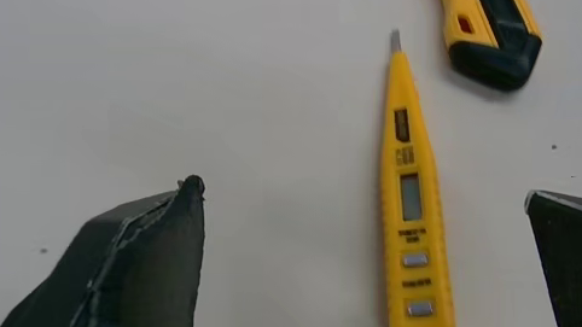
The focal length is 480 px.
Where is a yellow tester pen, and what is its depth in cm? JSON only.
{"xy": [420, 313], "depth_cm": 14.2}
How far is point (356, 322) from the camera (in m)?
0.15
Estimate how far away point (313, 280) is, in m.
0.15
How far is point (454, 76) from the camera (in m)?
0.20
